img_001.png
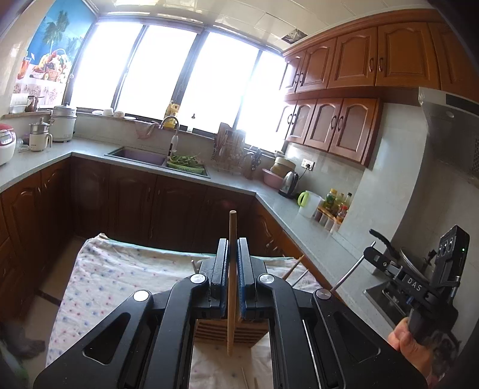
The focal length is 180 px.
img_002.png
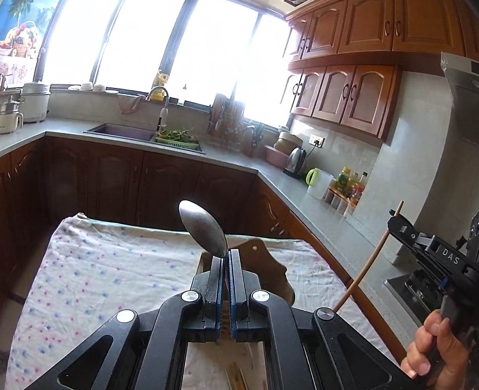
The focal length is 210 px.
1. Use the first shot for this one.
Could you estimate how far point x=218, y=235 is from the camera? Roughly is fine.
Somewhere near 1.5 metres.
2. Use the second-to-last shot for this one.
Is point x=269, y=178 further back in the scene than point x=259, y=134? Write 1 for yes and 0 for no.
0
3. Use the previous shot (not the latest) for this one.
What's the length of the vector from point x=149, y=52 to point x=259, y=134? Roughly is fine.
About 1.6 metres.
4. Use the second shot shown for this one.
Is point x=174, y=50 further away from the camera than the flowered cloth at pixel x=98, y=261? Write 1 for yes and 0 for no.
1
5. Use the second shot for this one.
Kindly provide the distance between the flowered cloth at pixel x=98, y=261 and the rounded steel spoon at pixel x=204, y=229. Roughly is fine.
It comes to 0.4 metres.
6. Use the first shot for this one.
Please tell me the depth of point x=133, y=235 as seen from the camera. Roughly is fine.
Around 1.3 metres.
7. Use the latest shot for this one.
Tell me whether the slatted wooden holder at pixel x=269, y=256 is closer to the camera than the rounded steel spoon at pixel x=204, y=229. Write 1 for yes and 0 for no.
0
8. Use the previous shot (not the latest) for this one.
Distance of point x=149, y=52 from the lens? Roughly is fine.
It's roughly 1.4 metres from the lens.
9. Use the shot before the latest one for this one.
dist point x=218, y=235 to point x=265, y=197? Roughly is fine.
It comes to 0.5 metres.
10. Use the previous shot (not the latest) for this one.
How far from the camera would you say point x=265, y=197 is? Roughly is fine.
About 1.3 metres.
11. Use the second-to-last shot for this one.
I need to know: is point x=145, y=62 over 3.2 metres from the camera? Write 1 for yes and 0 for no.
0
